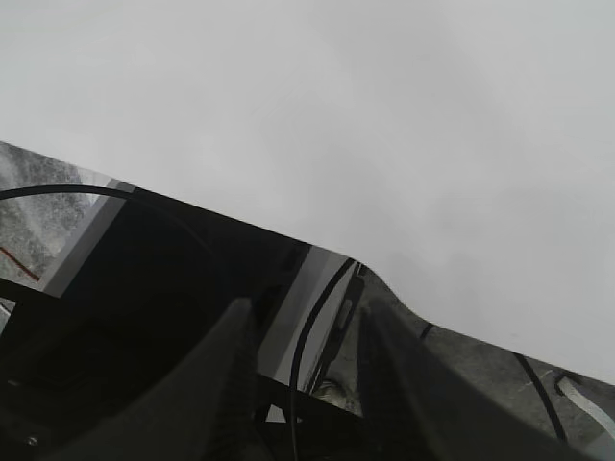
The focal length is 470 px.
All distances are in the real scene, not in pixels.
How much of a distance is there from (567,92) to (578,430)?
3.930 ft

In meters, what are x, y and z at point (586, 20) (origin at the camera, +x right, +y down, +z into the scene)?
(0.127, -0.088, 0.217)

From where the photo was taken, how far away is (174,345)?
481 mm

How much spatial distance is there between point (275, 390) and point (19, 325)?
0.30 meters

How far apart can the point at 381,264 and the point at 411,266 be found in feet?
0.06

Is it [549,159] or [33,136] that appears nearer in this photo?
[549,159]

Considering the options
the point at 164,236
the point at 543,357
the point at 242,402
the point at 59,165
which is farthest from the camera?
the point at 59,165

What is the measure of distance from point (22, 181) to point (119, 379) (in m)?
1.01

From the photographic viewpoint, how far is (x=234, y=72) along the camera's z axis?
0.822ft

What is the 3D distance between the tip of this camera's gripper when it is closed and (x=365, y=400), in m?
0.03

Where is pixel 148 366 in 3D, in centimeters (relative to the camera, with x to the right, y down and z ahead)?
(-14.8, 14.2, 43.7)

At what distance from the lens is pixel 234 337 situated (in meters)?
0.10

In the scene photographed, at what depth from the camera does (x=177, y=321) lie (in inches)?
19.79

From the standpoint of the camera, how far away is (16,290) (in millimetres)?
498

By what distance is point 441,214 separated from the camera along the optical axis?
26.0 centimetres

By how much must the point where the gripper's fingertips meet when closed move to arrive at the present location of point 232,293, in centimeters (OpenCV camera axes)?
(-8.4, 6.5, 40.3)

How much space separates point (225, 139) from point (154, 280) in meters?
0.31

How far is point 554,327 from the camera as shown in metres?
0.27

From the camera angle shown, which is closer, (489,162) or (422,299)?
(489,162)

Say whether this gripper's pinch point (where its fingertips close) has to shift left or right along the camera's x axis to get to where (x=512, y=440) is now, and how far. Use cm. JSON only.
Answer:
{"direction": "right", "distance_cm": 2.8}

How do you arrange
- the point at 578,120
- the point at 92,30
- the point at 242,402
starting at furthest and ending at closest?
the point at 92,30, the point at 578,120, the point at 242,402

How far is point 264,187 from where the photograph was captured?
27.1cm

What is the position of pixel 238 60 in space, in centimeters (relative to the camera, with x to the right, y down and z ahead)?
(-3.7, -8.0, 24.8)

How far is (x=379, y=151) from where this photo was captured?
0.25 m

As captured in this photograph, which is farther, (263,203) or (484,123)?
(263,203)

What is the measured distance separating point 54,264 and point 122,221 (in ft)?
0.47

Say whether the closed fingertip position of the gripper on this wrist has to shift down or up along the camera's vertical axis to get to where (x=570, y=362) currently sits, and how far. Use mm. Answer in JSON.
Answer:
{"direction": "down", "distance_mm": 63}
